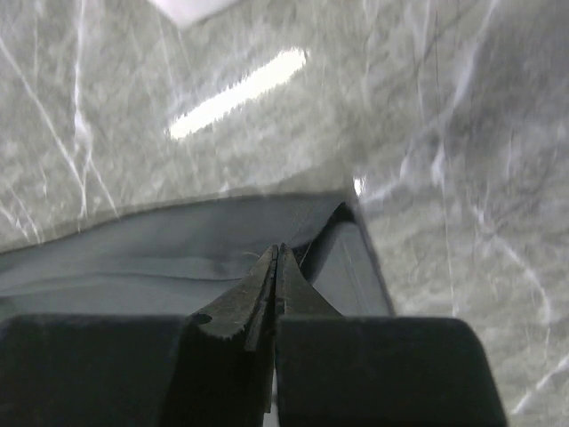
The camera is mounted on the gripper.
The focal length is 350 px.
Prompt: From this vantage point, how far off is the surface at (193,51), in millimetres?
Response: 178 millimetres

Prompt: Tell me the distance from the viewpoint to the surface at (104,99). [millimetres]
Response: 209 millimetres

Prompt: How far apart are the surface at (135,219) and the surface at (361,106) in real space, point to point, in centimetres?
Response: 17.6 centimetres

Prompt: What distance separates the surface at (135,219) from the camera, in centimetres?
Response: 25.0 centimetres

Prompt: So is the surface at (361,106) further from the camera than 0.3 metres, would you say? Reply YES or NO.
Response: NO

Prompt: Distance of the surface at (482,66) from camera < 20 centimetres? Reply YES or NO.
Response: YES

